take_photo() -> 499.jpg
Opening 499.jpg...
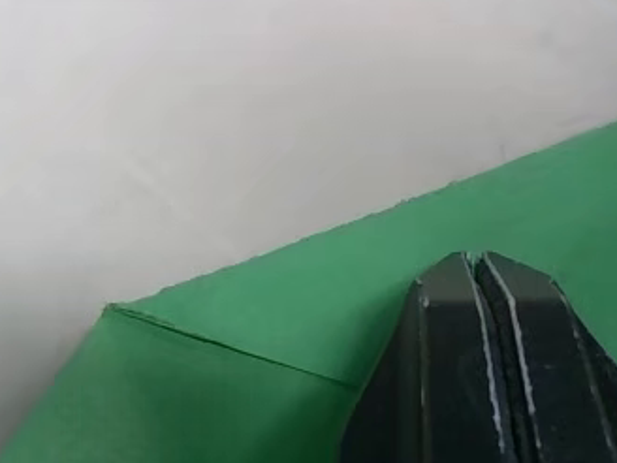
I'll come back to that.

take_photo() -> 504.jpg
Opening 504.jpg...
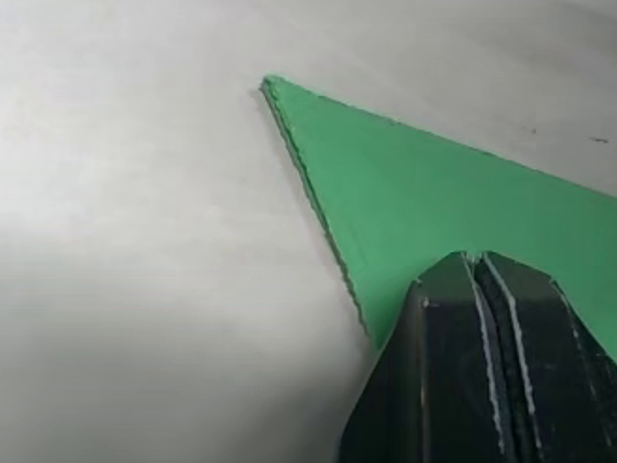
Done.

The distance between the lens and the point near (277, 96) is twelve centimetres.
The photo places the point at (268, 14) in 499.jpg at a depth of thirteen centimetres.
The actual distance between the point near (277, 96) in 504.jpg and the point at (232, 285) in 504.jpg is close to three centimetres.
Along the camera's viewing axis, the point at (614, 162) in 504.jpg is eleven centimetres out.
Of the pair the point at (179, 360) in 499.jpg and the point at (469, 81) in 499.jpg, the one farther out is the point at (469, 81) in 499.jpg.
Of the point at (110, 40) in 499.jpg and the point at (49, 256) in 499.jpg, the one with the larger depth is the point at (110, 40) in 499.jpg.
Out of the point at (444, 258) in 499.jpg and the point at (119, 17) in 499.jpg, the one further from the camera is the point at (119, 17) in 499.jpg.
